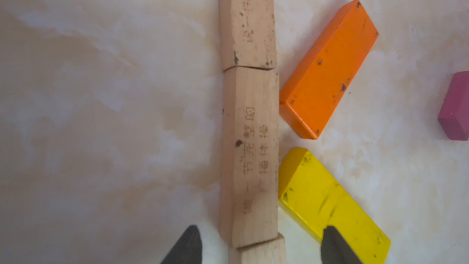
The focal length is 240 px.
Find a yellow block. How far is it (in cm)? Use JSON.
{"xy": [313, 197], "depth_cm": 12.8}
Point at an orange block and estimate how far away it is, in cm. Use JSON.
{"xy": [313, 90], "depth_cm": 13.4}
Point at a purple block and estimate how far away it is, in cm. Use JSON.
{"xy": [456, 115], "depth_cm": 21.2}
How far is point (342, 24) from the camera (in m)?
0.148
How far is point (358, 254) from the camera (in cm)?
14.2
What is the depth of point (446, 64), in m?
0.239
